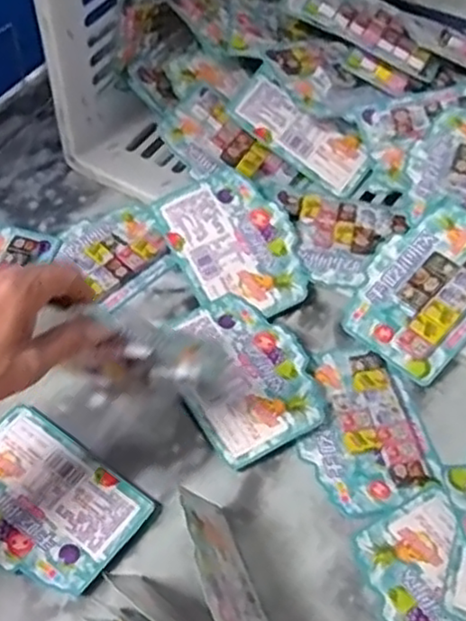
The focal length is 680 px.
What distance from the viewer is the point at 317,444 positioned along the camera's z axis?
531 millimetres

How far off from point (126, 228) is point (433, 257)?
28.0 cm

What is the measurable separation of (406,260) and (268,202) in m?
0.133

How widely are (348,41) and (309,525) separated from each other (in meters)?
0.471

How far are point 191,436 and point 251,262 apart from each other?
17.0cm

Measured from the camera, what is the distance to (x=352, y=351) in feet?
1.908

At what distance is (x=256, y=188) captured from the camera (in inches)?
25.46

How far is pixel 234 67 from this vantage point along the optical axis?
0.709m

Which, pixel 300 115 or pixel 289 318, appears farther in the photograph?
pixel 300 115

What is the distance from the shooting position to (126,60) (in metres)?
0.687

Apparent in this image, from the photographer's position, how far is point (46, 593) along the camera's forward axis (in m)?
0.445

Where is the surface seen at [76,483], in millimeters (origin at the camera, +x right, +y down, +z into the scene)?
(-118, 131, 490)

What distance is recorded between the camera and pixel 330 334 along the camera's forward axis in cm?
59.7

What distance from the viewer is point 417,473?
517 mm

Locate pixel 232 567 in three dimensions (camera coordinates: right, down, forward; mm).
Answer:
(0, 171, 436)

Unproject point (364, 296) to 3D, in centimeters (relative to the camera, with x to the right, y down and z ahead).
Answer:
(11.2, -1.0, 60.2)

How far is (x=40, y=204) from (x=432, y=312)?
0.387 metres

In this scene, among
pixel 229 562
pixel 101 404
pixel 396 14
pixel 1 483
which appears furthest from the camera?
pixel 396 14

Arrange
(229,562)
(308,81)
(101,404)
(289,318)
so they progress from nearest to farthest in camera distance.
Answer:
1. (229,562)
2. (101,404)
3. (289,318)
4. (308,81)

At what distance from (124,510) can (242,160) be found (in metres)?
0.346

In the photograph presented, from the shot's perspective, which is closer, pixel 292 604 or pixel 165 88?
pixel 292 604

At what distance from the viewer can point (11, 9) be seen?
2.336ft

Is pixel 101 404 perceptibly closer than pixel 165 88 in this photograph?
Yes
